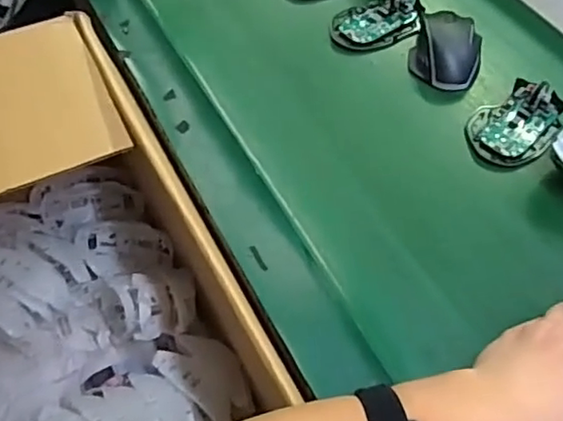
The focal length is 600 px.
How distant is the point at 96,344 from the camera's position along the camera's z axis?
70.1cm

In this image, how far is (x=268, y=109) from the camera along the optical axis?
59.7 cm

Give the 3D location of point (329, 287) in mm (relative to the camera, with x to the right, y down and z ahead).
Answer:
(39, 59, 462)

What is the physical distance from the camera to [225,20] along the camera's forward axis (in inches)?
26.94

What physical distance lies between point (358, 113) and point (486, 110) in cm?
12.7

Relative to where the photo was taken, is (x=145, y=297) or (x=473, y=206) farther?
(x=145, y=297)

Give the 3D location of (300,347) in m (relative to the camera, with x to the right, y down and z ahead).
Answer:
(0.015, 0.099, 0.441)

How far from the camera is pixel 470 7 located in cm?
67.7

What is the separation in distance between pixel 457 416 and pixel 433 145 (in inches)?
11.30

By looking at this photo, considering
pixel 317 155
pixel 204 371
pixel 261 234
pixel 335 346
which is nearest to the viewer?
pixel 335 346

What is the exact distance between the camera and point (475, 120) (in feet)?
1.85

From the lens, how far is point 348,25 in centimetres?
64.9

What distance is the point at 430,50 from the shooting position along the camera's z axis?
58.9cm

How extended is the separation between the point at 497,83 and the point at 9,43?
0.48m

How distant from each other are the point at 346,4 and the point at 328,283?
0.36 meters

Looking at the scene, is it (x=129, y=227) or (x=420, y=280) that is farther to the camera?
(x=129, y=227)

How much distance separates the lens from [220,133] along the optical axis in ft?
1.87

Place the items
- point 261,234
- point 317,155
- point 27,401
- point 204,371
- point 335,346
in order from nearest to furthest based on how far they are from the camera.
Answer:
point 335,346 → point 261,234 → point 317,155 → point 204,371 → point 27,401

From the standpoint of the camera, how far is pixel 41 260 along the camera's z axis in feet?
2.29

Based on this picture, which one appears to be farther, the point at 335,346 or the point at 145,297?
the point at 145,297

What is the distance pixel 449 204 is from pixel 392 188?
5.3cm

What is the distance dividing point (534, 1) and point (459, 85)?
0.661 ft

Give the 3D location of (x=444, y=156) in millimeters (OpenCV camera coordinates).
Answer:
(151, -50, 537)
